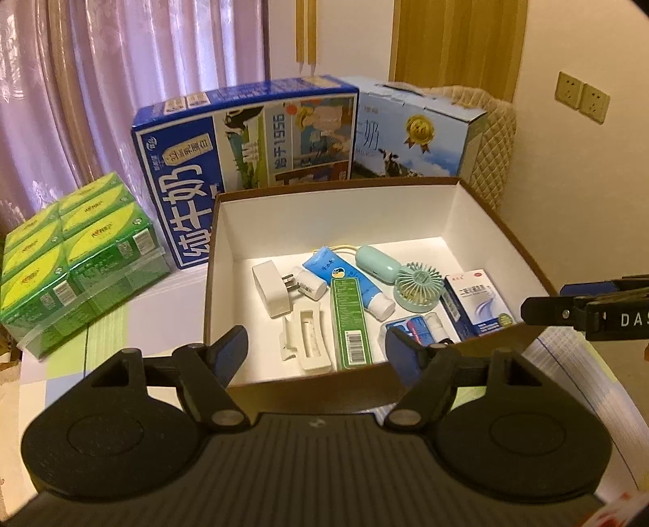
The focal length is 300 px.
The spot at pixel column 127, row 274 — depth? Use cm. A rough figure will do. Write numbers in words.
thirty-five centimetres
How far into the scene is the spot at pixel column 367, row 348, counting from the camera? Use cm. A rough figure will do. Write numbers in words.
twenty-eight centimetres
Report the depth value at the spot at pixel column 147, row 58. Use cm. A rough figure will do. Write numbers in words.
eighty-five centimetres
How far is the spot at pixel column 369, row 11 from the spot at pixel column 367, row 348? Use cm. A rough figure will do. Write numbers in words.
sixty-four centimetres
